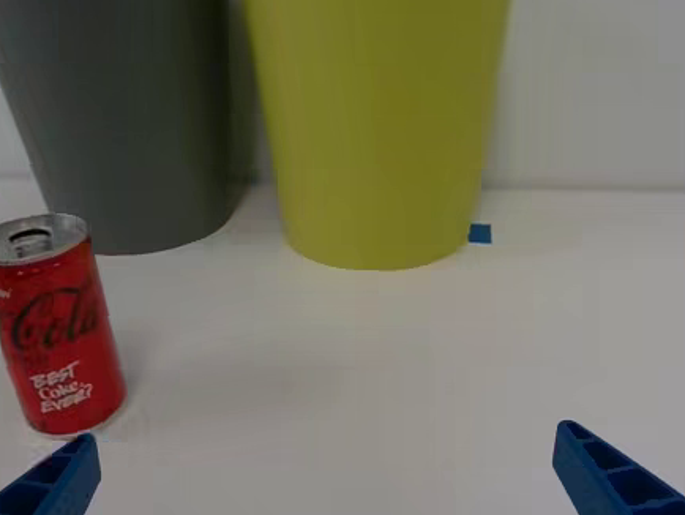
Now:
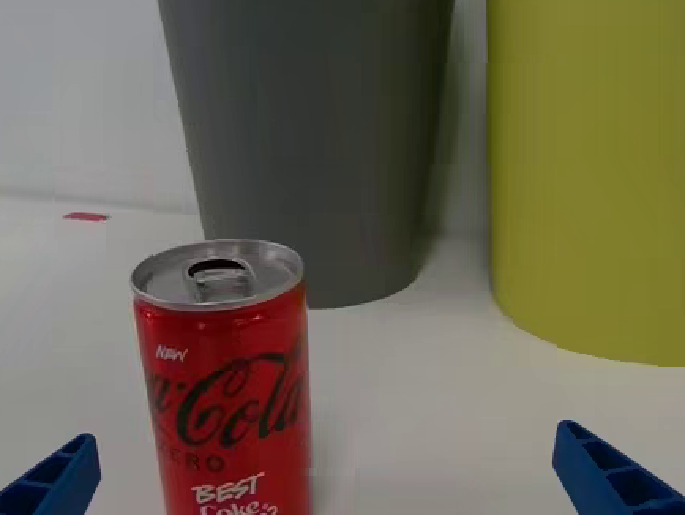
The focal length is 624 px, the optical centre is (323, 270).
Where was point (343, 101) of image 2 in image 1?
[139, 90]
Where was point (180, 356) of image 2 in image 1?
[7, 294]
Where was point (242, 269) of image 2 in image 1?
[46, 234]
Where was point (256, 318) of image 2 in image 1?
[56, 265]
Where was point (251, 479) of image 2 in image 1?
[69, 367]
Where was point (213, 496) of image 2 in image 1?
[45, 382]
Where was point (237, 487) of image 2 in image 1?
[60, 373]
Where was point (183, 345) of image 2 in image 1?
[8, 287]
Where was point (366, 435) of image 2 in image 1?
[171, 341]
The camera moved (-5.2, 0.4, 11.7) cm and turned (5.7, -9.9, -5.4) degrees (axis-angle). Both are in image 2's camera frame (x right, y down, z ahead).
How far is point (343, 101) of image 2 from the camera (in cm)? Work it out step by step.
Match in image 1: (139, 90)
Lens distortion: small
Corrected for the turn = (139, 90) rotated by (-5.7, 9.9, 5.4) degrees = (268, 150)
Shift in x = 268 - 343 = -75 px
Pixels from centre = 268 - 323 = -55 px
Depth = (focal length × move right - pixels from centre × move ahead) / shift = (624 × (-5.2) - (-55) × 11.7) / (-75) = (-3244.8 - (-643.5)) / (-75) = -2601.3 / (-75) = 34.7 cm
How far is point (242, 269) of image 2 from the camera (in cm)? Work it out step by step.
Match in image 1: (46, 234)
Lens distortion: small
Corrected for the turn = (46, 234) rotated by (-5.7, 9.9, 5.4) degrees = (169, 277)
Shift in x = 169 - 242 = -73 px
Pixels from centre = 169 - 323 = -154 px
Depth = (focal length × move right - pixels from centre × move ahead) / shift = (624 × (-5.2) - (-154) × 11.7) / (-73) = (-3244.8 - (-1801.8)) / (-73) = -1443 / (-73) = 19.8 cm
